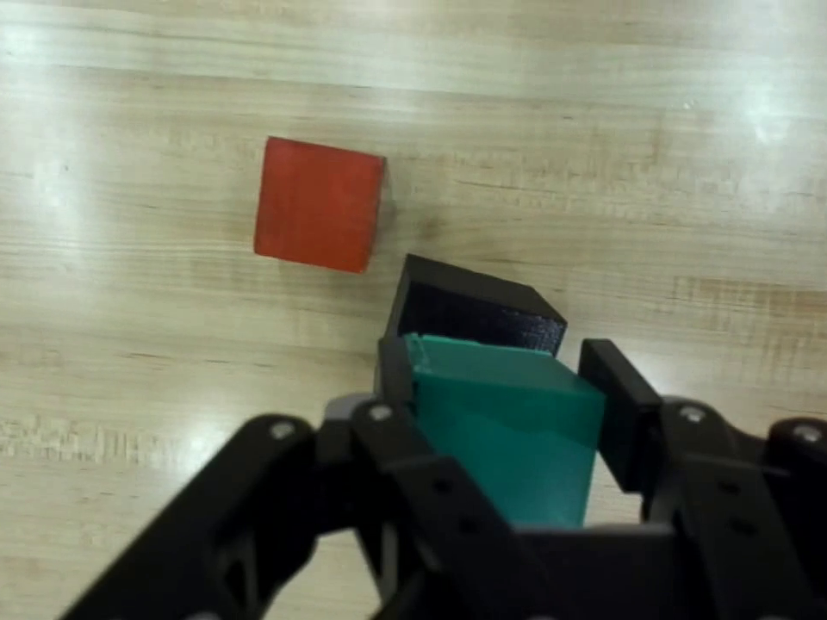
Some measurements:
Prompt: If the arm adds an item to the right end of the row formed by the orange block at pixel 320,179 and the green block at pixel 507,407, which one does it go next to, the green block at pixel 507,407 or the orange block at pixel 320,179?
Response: the green block

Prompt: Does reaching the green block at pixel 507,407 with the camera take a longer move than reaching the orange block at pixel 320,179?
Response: no

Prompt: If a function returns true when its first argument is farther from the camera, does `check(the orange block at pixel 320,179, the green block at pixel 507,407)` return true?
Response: yes

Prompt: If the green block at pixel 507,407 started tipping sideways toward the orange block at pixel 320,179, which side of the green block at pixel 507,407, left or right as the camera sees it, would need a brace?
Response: left

